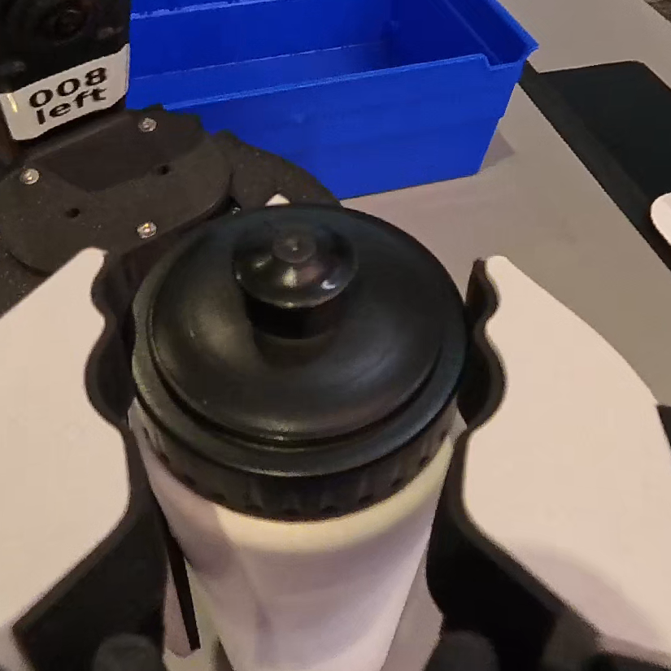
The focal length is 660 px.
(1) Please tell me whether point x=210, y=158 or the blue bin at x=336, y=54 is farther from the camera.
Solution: the blue bin at x=336, y=54
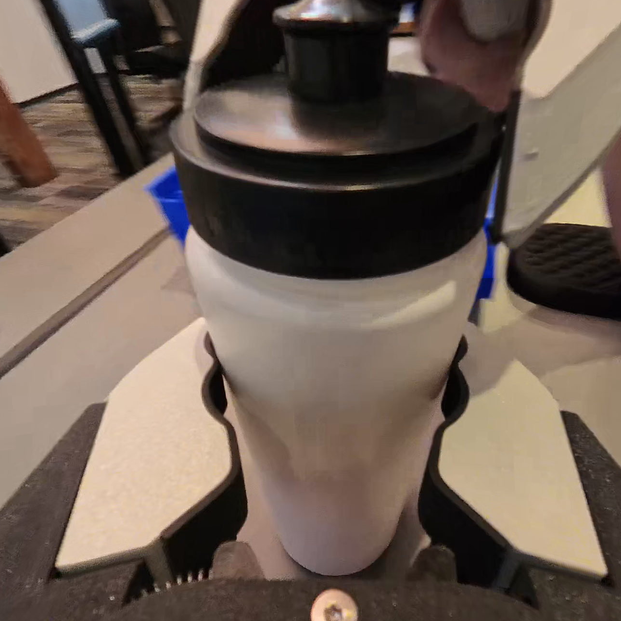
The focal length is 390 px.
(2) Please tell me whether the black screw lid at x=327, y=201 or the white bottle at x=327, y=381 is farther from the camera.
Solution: the white bottle
